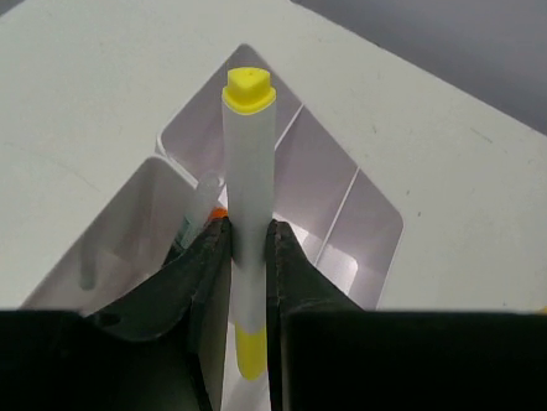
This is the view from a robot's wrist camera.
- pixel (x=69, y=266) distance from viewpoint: 0.197 meters.
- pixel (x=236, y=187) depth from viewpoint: 0.133 meters.
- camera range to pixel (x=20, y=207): 0.326 meters.
